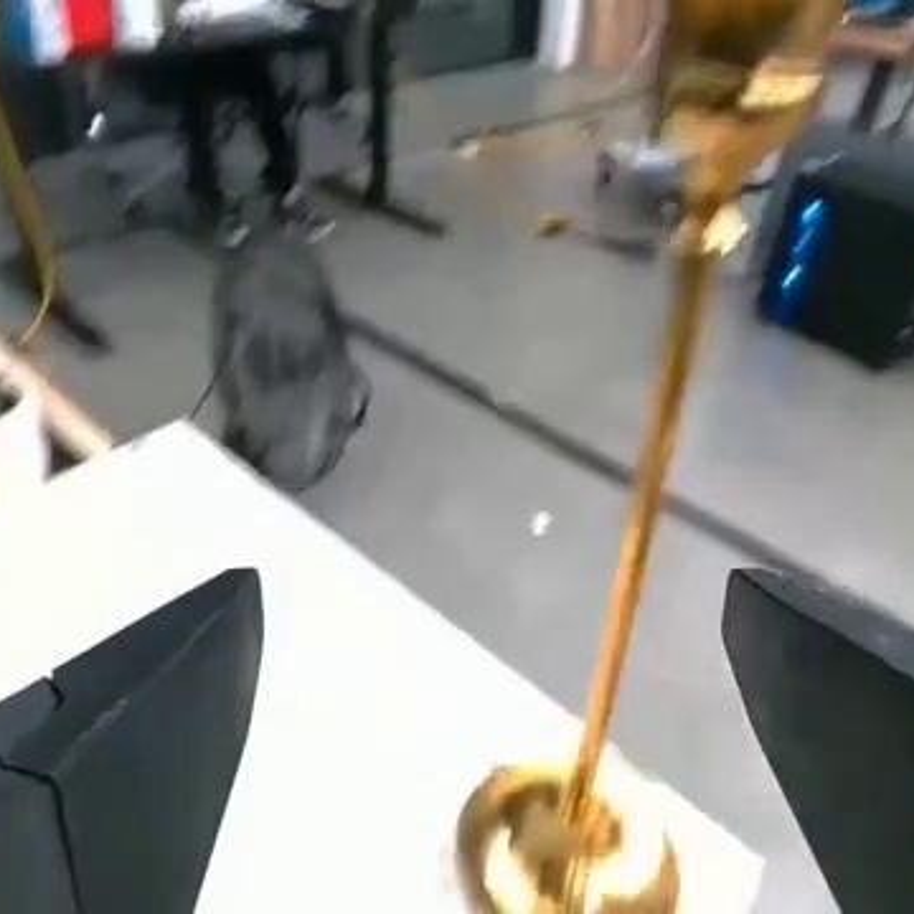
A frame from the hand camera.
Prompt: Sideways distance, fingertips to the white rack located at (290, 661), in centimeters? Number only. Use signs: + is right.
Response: -6.3

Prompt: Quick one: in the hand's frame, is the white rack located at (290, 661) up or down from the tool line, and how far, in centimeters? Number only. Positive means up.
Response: -12.1

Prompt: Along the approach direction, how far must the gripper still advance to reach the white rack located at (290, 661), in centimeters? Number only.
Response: 16.2

